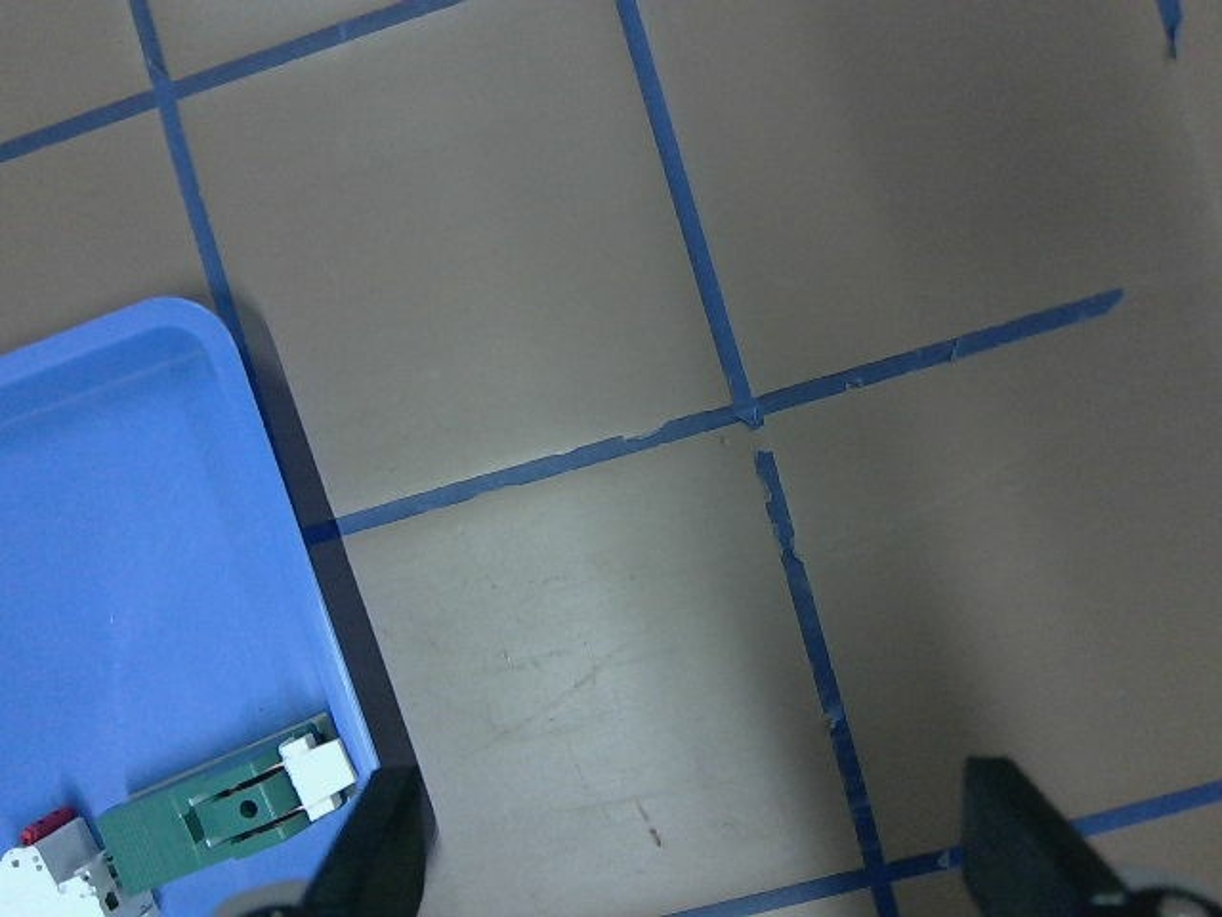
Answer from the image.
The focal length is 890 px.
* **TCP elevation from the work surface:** 281 mm
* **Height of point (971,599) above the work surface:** 0 mm
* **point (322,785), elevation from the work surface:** 41 mm
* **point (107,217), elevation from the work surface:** 0 mm
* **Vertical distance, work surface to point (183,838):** 37 mm
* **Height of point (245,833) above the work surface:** 41 mm
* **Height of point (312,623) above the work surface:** 30 mm
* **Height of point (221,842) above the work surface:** 39 mm
